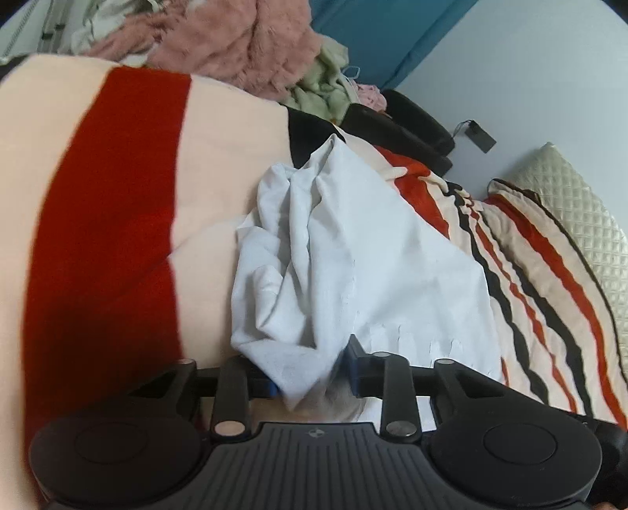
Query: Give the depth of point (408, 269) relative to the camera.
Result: 0.217 metres
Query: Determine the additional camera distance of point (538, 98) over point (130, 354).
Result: 0.777 metres
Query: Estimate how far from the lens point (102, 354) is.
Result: 0.096 metres
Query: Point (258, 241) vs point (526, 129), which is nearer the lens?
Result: Point (258, 241)
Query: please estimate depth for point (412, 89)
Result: 1.415 metres
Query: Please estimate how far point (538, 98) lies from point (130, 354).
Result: 1.609 metres
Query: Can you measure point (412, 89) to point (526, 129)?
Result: 0.739 metres
